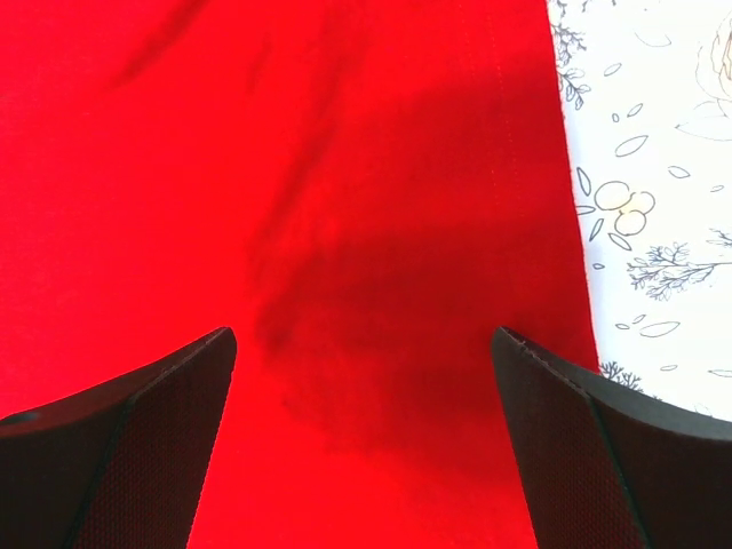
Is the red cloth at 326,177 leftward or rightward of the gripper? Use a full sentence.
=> To grasp the red cloth at 326,177, the jaws have to slide left.
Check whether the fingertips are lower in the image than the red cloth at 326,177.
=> Yes.
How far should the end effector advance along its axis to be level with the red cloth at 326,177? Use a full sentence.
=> The approach depth from the fingertips to the red cloth at 326,177 is about 40 millimetres.
